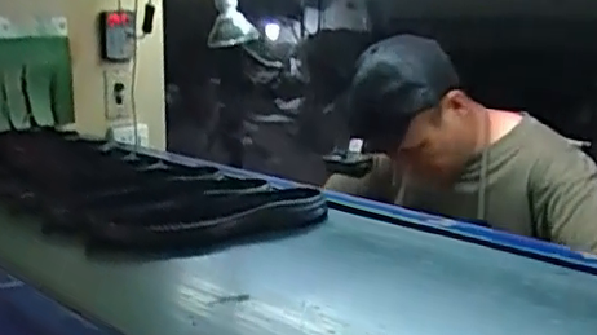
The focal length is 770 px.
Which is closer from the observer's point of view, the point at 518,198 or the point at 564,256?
the point at 564,256

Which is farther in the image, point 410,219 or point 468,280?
point 410,219

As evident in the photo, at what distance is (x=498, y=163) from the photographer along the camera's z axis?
1290 mm

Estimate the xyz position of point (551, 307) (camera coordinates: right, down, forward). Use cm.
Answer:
(20.8, 11.5, 63.9)

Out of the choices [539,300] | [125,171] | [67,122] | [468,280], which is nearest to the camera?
[539,300]

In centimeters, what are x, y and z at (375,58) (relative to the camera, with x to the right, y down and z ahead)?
(12.5, -17.7, 125.7)

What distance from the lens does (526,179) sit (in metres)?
1.277

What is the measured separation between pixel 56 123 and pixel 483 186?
84.3cm

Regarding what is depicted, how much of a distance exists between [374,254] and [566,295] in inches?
8.18

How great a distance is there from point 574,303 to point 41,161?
915mm

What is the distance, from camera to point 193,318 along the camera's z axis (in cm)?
62.0

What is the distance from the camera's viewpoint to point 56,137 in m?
1.326

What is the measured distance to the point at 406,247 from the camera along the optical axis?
82.5 centimetres

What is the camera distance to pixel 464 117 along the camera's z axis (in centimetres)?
124.6

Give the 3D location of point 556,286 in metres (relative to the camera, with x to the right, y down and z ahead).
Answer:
(0.228, 0.105, 0.686)

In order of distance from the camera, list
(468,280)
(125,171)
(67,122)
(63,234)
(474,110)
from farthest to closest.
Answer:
1. (67,122)
2. (474,110)
3. (125,171)
4. (63,234)
5. (468,280)

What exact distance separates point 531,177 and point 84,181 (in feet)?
2.342

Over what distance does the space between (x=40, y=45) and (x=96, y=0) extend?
153 mm

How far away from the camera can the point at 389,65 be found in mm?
1256

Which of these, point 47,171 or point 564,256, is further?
point 47,171

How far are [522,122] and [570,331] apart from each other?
2.473 ft

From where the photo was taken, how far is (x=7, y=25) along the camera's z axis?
4.791ft

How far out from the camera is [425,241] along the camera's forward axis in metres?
0.837
